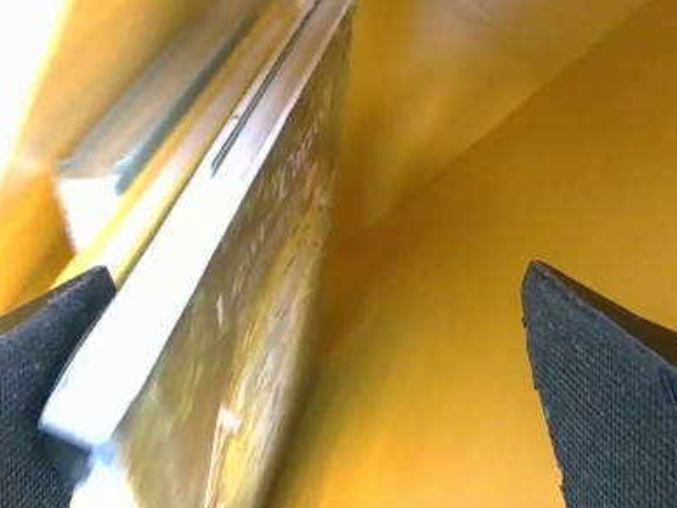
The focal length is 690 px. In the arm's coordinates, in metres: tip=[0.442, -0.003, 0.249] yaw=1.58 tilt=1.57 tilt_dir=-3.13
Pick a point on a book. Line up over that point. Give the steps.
Book: pixel (278, 229)
Spot straight below the gripper: (257, 330)
Gap right in the image ≈ -0.002 m
Gap up in the image ≈ 0.022 m
Image right, in the arm's axes = (cos(yaw), sin(yaw)) = (cos(1.58), sin(1.58)) = (-0.009, 1.000)
Image up, in the arm's axes = (-sin(yaw), cos(yaw)) = (-1.000, -0.009)
Move = gap right × image right + gap up × image up = -0.002 × (-0.009, 1.000) + 0.022 × (-1.000, -0.009) = (-0.022, -0.002) m
Target = tip + move = (0.442, -0.003) + (-0.022, -0.002) = (0.420, -0.005) m
Length of the move = √((-0.022)² + (-0.002)²) = 0.022 m
Lined up before the move (within 0.02 m)? 0.022 ≥ 0.02, so no
